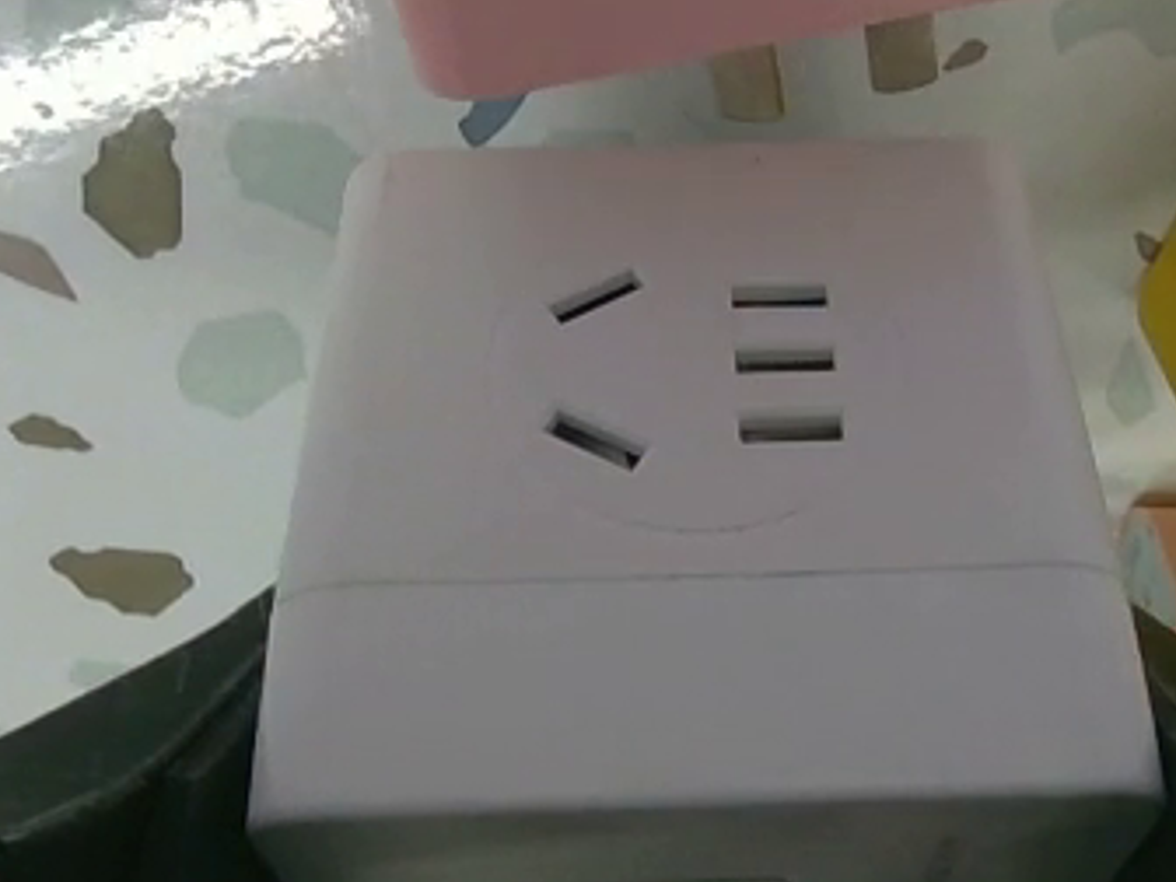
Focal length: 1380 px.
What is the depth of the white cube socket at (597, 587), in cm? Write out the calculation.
Physical span ≈ 5.8 cm
Edge pixels: (281, 597), (1114, 571)
Apparent span = √((1114 - 281)² + (597 - 571)²) = 833 px
Depth = focal length × physical span / apparent span = 1380 × 5.8 / 833 = 9.6 cm
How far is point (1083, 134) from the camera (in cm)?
16.6
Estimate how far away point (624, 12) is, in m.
0.090
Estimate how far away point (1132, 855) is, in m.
0.097
